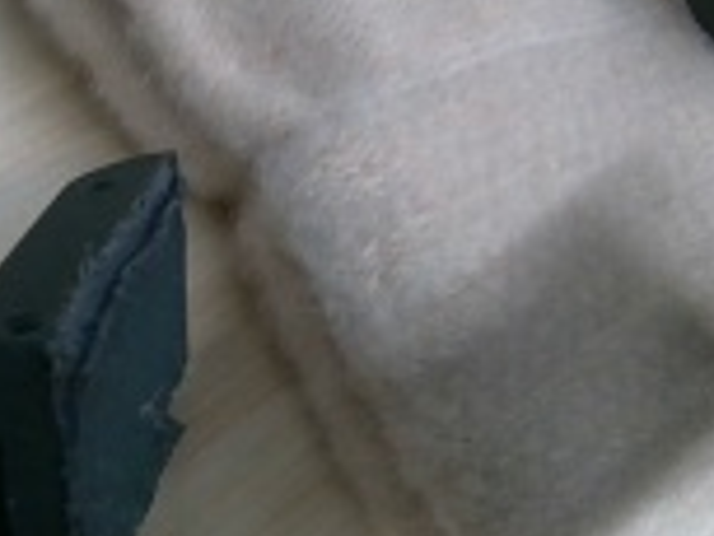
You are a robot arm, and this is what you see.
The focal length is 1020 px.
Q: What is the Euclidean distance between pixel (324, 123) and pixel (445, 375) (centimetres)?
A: 2.9 cm
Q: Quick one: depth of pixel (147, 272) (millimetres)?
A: 84 mm
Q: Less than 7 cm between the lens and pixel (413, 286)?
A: no
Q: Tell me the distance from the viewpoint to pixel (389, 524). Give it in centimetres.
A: 12.4 cm
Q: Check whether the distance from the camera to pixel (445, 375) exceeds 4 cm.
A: yes
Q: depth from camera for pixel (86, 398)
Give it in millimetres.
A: 71 mm
